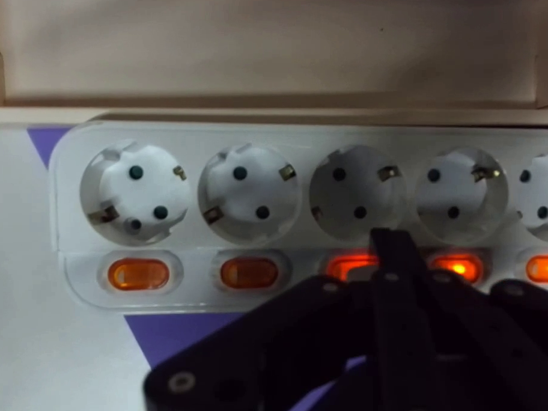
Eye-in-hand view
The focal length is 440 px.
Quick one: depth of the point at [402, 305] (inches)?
The point at [402, 305] is at a depth of 4.1 inches.
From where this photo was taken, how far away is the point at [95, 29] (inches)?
The depth at the point at [95, 29] is 7.9 inches.
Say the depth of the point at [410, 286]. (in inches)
The z-distance from the camera to the point at [410, 286] is 4.7 inches.
